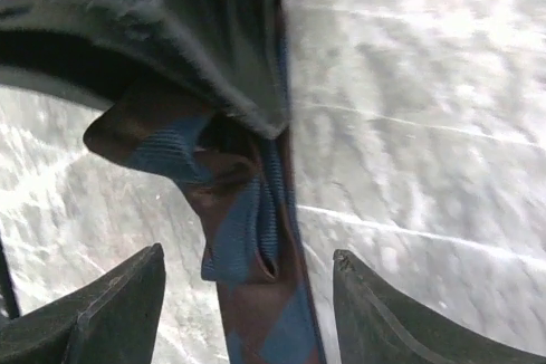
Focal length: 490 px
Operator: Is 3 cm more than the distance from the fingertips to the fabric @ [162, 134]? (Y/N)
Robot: N
